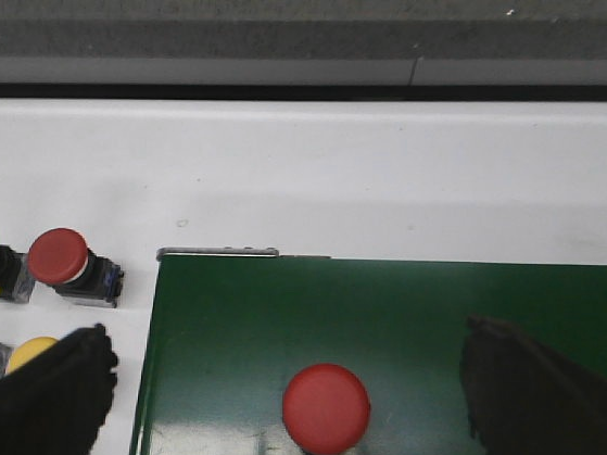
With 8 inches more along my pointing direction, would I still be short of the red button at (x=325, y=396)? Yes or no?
No

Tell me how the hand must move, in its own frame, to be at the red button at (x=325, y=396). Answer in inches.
0.8 inches to the right, 3.5 inches down and 4.6 inches forward

